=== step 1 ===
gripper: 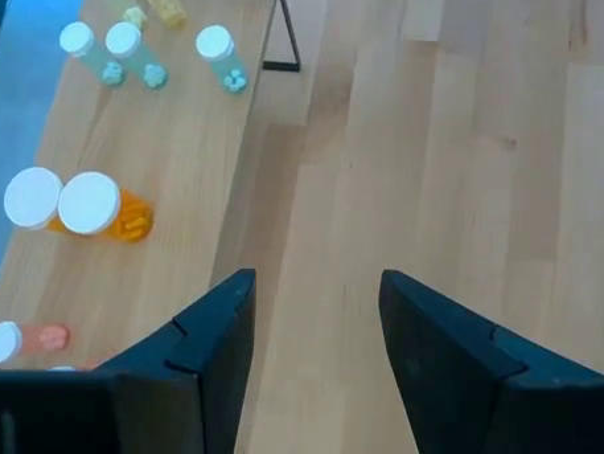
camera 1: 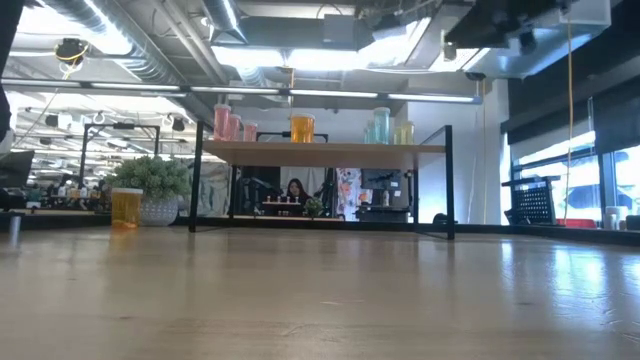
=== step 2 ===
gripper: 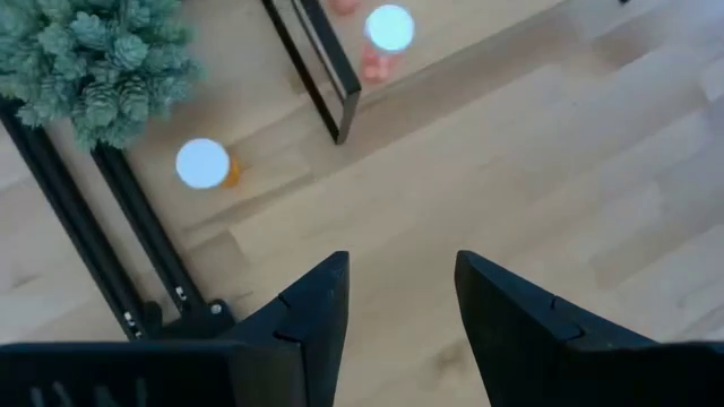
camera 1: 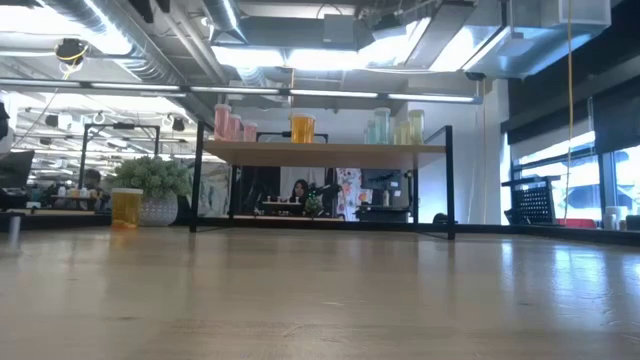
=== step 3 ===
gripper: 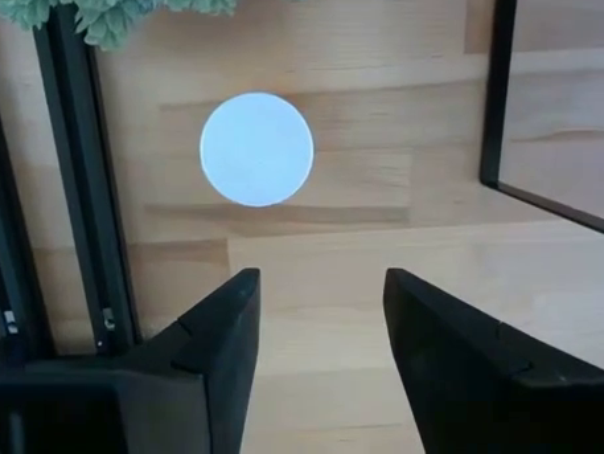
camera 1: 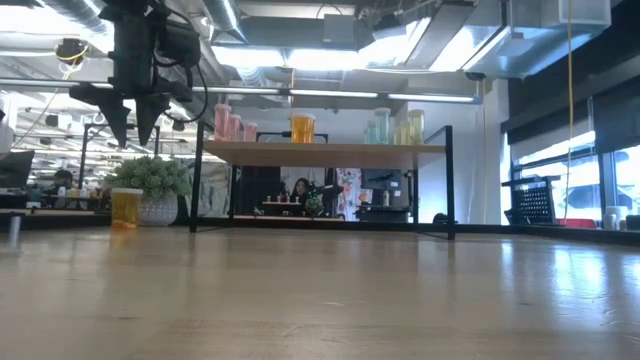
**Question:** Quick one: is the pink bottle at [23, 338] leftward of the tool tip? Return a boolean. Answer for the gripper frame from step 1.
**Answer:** True

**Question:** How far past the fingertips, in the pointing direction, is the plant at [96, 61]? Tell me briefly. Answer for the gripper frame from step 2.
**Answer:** Something like 18.3 centimetres.

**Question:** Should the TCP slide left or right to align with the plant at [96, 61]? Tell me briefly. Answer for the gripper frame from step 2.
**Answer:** For the plant at [96, 61], it's left.

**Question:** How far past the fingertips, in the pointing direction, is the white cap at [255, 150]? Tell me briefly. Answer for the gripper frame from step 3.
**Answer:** About 7.0 centimetres, forward only.

